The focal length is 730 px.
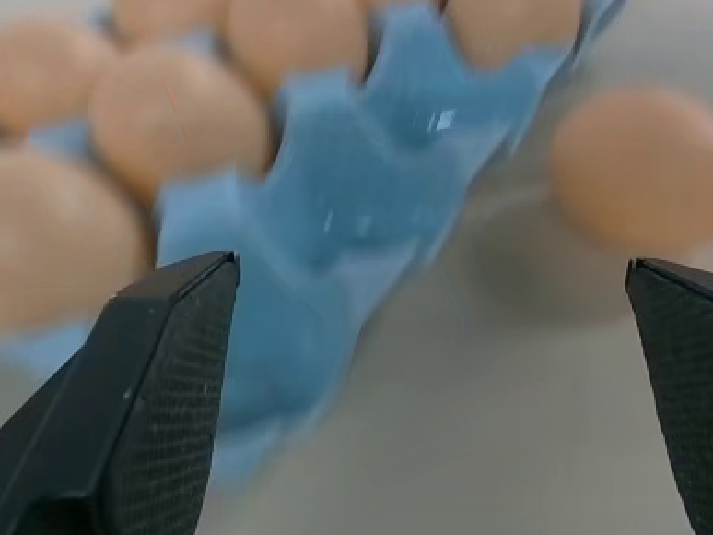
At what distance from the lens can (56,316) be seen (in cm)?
15.5

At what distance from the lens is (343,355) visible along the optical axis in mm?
158

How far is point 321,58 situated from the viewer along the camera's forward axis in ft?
0.67

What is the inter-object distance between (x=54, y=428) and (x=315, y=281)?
10.2cm

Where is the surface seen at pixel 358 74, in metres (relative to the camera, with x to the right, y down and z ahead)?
(0.001, -0.057, 0.213)

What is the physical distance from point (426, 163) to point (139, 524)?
13.2cm

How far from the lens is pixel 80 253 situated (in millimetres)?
157

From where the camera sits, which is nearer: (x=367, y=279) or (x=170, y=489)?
(x=170, y=489)

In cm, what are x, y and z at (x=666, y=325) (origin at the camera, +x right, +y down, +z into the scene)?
(4.0, 0.8, 9.3)

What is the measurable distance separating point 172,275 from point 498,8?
17.6 cm

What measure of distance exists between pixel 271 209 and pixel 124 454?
0.12 meters

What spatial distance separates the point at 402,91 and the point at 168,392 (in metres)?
0.16

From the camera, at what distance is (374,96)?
21.2cm

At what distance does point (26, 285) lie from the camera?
0.15 meters

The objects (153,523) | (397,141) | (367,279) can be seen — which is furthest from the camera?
(397,141)

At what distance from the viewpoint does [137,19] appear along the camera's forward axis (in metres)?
0.22

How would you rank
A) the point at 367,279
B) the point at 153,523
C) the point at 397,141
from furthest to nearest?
the point at 397,141 > the point at 367,279 > the point at 153,523

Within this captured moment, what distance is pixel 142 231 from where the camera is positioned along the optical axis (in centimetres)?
17.0

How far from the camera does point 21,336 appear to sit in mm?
150

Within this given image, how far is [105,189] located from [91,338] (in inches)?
3.96

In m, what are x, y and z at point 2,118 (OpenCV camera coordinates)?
(-0.097, -0.041, 0.200)

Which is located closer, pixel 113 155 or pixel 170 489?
pixel 170 489

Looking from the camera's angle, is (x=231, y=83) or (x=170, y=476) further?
(x=231, y=83)
